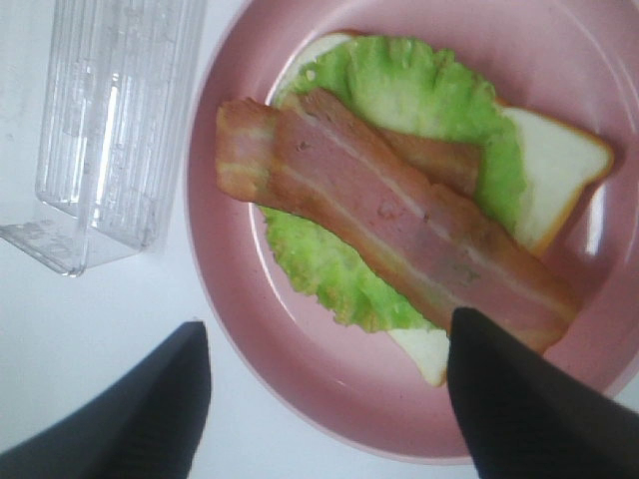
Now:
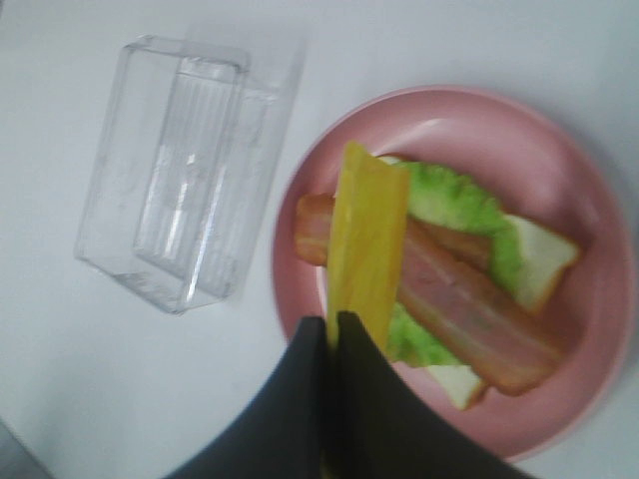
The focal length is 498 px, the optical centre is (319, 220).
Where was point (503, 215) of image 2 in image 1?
[501, 108]
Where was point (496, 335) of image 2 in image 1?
[489, 288]
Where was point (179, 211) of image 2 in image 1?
[79, 137]
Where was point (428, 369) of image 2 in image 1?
[392, 334]
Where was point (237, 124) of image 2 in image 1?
[139, 15]
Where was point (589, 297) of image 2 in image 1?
[624, 226]
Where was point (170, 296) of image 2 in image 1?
[68, 251]
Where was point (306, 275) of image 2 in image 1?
[238, 216]
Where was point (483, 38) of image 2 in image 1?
out of view
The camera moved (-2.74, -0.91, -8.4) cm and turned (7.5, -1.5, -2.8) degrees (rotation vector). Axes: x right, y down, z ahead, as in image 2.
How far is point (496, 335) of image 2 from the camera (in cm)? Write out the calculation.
In image 1: (489, 288)
Lens distortion: small
With the camera's turn undone = (489, 288) rotated by (-7.5, 1.5, 2.8) degrees = (503, 366)
Disparity in y = 366 - 335 = 31 px
Pixels from centre = 366 - 220 = 146 px
Depth = (focal length * move down - pixels from centre * move ahead) / disparity = (498 * (-0.91) - 146 * (-8.4)) / 31 = (-453.18 - (-1226.4)) / 31 = 773.22 / 31 = 24.9 cm
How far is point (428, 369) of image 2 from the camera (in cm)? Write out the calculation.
In image 1: (392, 334)
Lens distortion: small
With the camera's turn undone = (392, 334) rotated by (-7.5, 1.5, 2.8) degrees = (401, 410)
Disparity in y = 410 - 369 = 41 px
Pixels from centre = 410 - 220 = 190 px
Depth = (focal length * move down - pixels from centre * move ahead) / disparity = (498 * (-0.91) - 190 * (-8.4)) / 41 = (-453.18 - (-1596)) / 41 = 1142.82 / 41 = 27.9 cm
